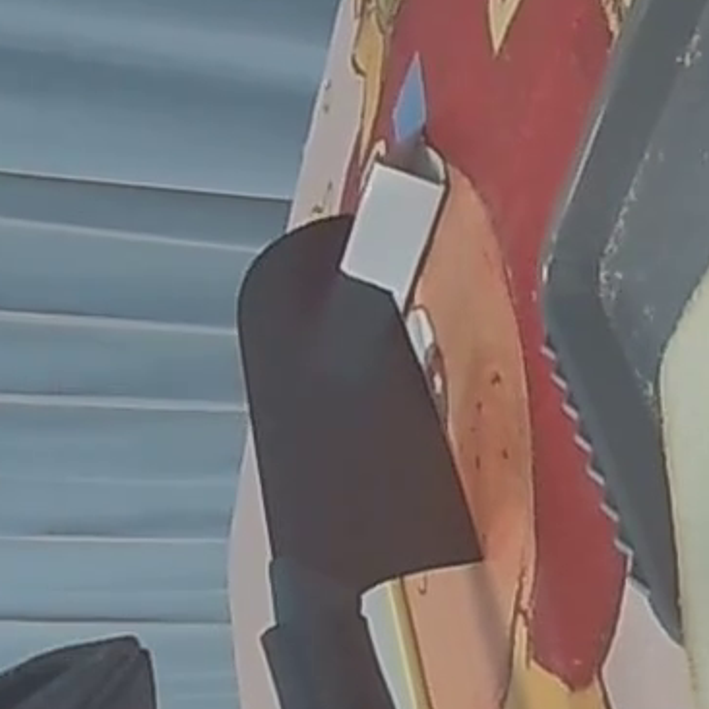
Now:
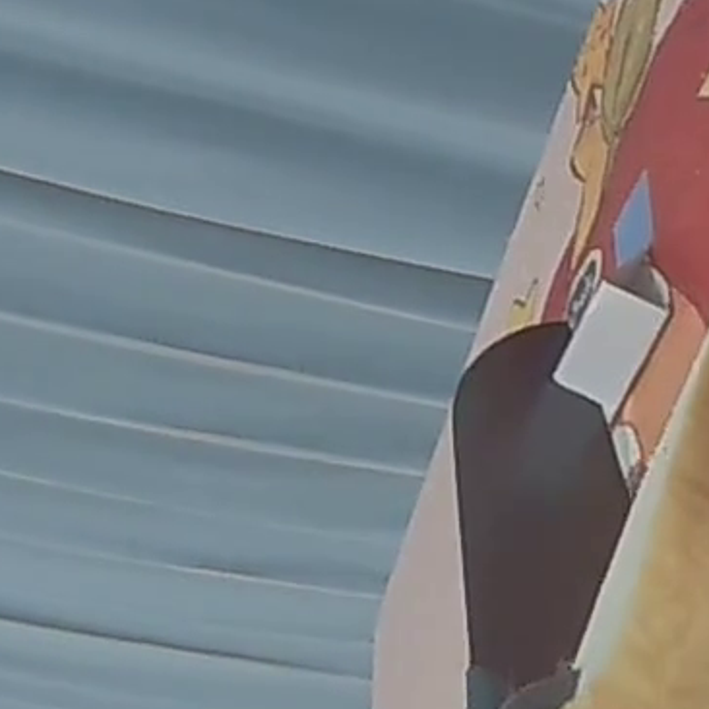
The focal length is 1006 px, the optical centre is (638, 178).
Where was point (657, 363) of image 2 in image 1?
[439, 241]
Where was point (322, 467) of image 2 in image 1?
[156, 415]
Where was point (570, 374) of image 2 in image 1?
[356, 263]
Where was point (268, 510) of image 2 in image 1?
[112, 465]
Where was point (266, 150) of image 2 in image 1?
[60, 92]
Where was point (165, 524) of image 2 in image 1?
[10, 494]
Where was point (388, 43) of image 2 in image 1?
out of view
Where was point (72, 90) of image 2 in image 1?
out of view
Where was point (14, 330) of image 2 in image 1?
out of view
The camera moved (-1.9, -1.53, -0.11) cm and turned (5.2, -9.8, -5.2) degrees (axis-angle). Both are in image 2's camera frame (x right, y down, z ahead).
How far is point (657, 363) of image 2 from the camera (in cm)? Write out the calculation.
Same point in image 1: (439, 241)
Lens distortion: small
With the camera's turn undone = (439, 241) rotated by (-5.2, 9.8, 5.2) degrees = (604, 321)
Shift in x = 604 - 657 = -53 px
Pixels from centre = 604 - 638 = -34 px
Depth = (focal length × move right - pixels from centre × move ahead) / shift = (1006 × (-1.9) - (-34) × (-0.11)) / (-53) = (-1911.4 - 3.74) / (-53) = -1915.14 / (-53) = 36.1 cm
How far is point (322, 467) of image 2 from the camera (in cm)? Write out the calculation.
Same point in image 1: (156, 415)
Lens distortion: too large to triangulate
Estimated depth ≈ 149.5 cm
